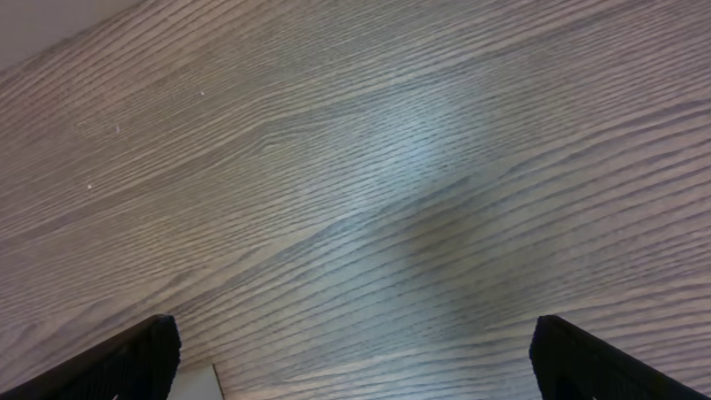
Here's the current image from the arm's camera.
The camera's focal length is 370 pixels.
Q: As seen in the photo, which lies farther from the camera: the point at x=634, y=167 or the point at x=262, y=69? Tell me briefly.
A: The point at x=262, y=69 is deeper.
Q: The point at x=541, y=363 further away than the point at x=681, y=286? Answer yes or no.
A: no
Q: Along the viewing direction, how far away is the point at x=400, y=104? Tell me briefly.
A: Maybe 0.305 m.
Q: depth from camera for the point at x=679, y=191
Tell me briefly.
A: That's 0.272 m.
